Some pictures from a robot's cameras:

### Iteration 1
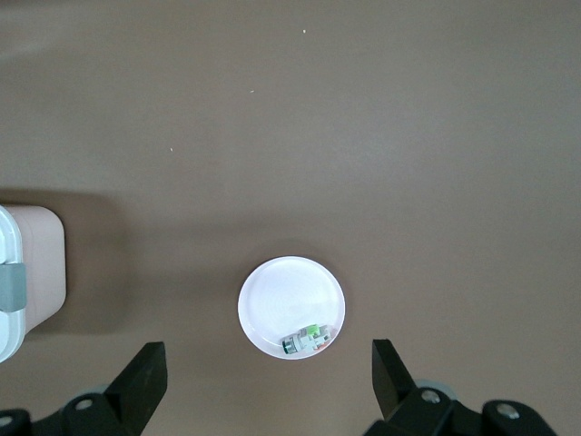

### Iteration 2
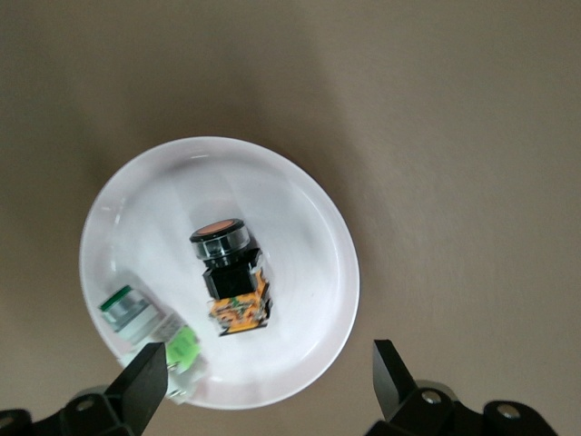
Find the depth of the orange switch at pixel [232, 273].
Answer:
209 mm
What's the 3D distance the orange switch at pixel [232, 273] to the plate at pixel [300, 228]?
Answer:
51 mm
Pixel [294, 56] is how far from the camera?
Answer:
210 mm
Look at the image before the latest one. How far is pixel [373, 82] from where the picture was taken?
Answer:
575 mm
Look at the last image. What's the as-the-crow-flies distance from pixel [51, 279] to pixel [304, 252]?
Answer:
189 mm
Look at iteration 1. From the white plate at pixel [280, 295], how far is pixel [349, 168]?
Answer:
248 mm
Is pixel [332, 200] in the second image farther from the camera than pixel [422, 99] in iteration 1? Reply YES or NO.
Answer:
NO
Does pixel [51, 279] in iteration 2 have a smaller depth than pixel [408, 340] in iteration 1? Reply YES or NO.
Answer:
YES
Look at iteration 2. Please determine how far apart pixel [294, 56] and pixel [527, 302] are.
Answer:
215 mm
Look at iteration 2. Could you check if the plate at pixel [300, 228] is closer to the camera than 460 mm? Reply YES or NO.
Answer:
YES
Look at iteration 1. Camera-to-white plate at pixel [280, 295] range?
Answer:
614 mm
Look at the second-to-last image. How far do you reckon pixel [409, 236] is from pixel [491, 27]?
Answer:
362 mm
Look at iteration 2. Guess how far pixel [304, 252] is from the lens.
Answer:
229 mm
